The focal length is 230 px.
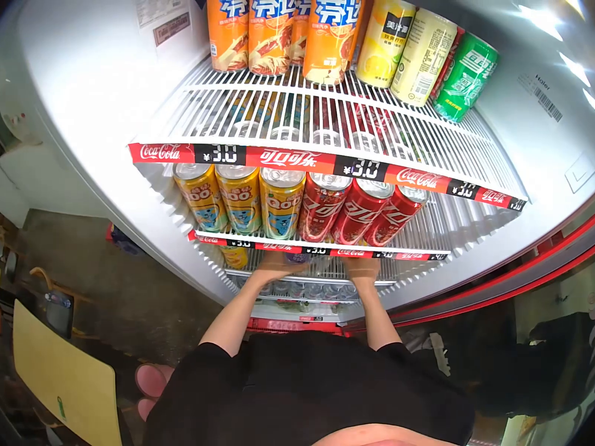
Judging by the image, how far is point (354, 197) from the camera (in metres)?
0.28

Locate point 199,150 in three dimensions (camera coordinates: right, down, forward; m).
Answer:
(-0.088, -0.065, 0.185)

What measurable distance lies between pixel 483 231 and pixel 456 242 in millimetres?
76

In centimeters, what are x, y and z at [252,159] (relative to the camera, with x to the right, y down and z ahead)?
(-3.9, -5.5, 18.9)

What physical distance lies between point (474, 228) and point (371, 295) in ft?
0.98

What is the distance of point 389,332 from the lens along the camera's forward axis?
0.47 metres

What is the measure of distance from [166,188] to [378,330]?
0.52m

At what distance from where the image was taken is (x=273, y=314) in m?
1.15

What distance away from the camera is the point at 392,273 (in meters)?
0.62

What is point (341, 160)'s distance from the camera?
0.627ft

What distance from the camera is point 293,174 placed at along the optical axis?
10.31 inches

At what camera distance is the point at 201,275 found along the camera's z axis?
0.47m

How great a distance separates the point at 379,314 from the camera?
19.88 inches

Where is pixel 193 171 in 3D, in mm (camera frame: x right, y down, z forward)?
(-129, -63, 256)

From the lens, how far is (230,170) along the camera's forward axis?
261 mm

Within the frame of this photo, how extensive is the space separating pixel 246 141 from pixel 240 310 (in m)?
0.37

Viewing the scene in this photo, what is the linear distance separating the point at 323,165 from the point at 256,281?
0.38 m

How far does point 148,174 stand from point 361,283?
0.51 m
